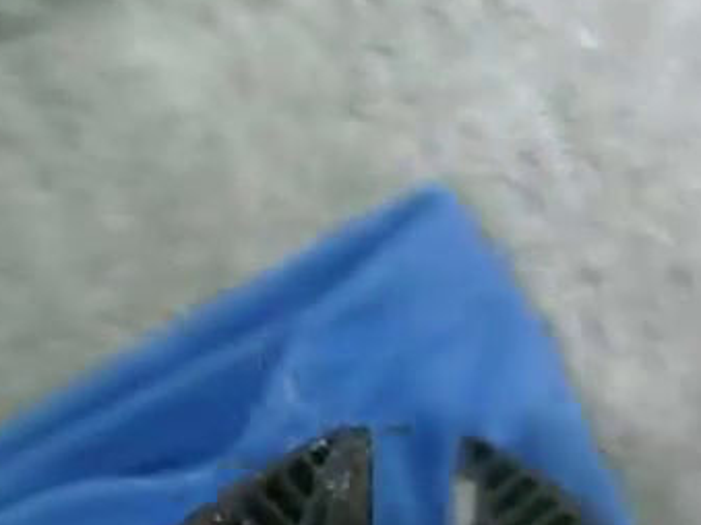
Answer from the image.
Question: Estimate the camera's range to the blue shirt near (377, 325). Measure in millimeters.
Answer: 146 millimeters

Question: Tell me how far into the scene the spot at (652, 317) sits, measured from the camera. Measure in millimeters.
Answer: 162 millimeters

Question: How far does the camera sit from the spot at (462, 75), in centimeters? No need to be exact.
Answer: 16 centimeters

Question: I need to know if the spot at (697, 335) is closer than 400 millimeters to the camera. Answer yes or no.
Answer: yes

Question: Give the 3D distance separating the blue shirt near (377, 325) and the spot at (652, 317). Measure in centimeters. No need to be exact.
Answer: 5 centimeters

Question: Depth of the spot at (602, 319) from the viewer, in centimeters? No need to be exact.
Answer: 16 centimeters

